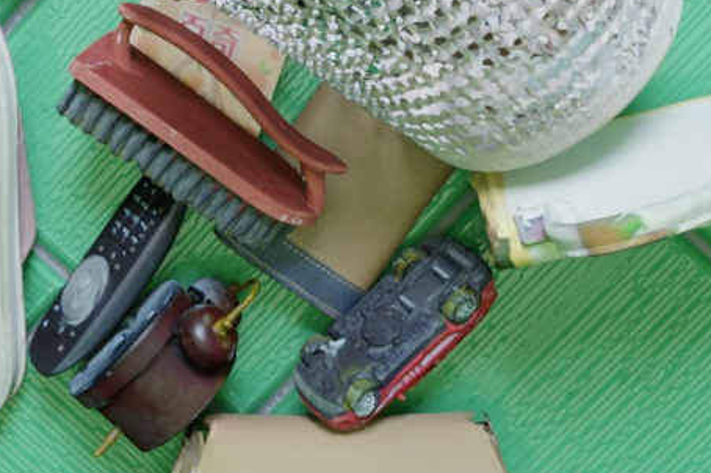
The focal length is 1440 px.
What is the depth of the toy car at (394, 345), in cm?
75.8
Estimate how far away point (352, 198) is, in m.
0.757
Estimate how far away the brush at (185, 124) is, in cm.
72.9
